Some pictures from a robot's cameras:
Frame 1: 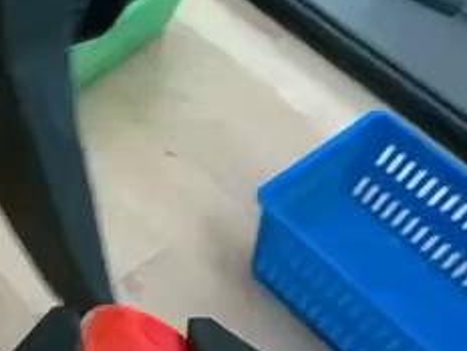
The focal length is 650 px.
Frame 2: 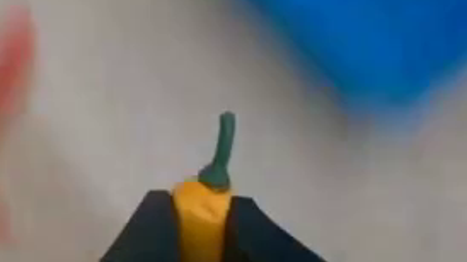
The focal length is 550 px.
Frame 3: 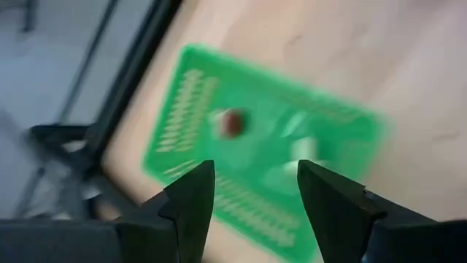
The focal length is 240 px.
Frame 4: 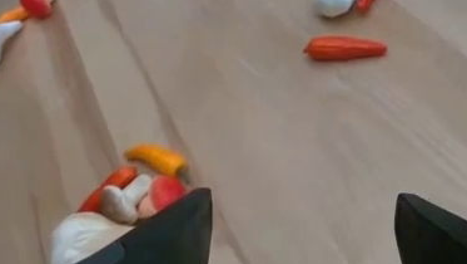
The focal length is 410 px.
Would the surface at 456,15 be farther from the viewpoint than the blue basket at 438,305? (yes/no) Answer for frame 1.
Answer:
yes
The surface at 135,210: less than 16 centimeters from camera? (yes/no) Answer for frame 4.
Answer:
no
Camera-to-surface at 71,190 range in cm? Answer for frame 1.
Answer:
about 12.8 centimeters
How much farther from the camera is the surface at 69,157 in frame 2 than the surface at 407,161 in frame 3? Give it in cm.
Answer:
5.4 centimeters
